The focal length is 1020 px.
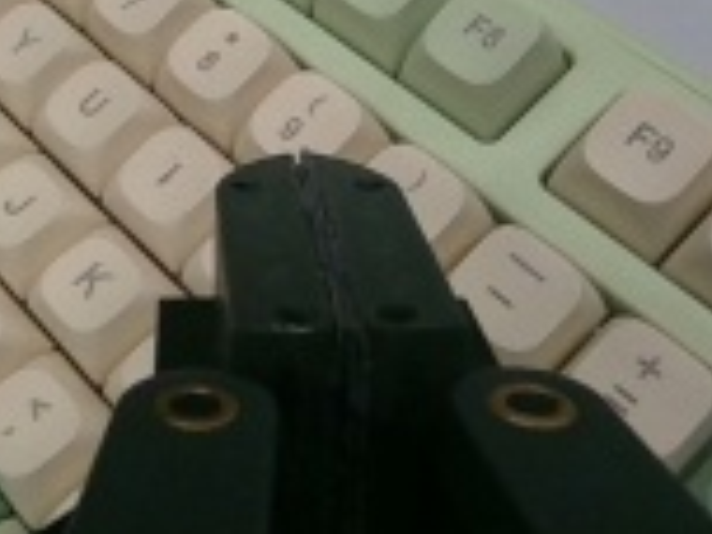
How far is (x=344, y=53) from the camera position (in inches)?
6.26

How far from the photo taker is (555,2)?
0.161 metres

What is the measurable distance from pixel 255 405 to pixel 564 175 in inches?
3.41

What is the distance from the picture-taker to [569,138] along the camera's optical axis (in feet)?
0.494

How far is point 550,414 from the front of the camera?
7.3cm

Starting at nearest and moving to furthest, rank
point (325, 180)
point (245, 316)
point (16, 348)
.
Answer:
1. point (245, 316)
2. point (325, 180)
3. point (16, 348)

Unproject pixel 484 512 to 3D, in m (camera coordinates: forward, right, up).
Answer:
(0.066, 0.008, -0.015)

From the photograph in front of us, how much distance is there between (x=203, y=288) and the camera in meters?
0.143

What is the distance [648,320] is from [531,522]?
8.2 cm

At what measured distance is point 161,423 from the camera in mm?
67

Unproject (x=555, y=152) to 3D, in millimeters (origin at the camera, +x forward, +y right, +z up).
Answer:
(150, 28, 17)

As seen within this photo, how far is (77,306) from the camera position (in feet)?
0.460

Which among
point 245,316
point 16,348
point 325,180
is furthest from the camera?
point 16,348

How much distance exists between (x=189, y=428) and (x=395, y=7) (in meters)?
0.100

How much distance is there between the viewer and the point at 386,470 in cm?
7.9

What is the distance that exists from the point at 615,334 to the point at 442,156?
0.036 m

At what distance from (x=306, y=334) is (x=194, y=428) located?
1.3 cm

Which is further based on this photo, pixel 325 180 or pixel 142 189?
pixel 142 189

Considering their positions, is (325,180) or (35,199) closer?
(325,180)

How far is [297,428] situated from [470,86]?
82 mm

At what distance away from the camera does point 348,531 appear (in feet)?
0.260

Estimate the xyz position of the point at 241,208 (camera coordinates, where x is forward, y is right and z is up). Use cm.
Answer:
(9.5, -1.1, 0.6)
